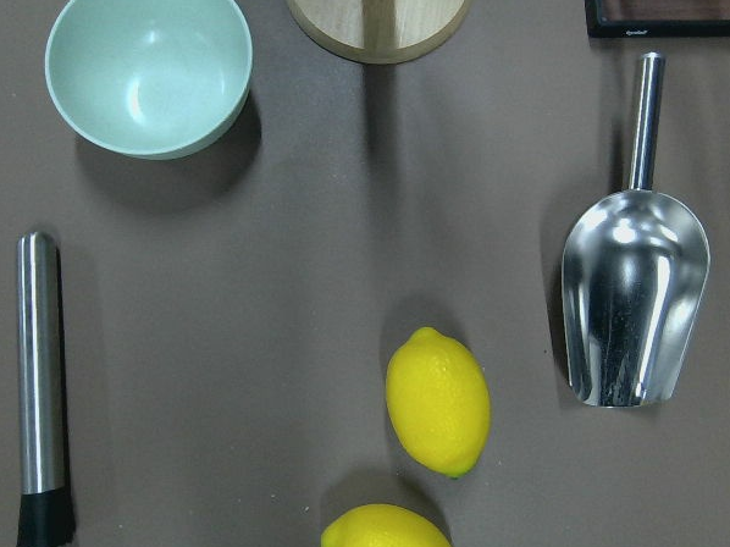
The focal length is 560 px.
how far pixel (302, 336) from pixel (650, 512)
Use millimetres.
266

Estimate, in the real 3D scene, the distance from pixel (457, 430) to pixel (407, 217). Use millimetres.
157

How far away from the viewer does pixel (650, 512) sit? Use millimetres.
383

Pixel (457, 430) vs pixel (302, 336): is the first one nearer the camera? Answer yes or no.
yes

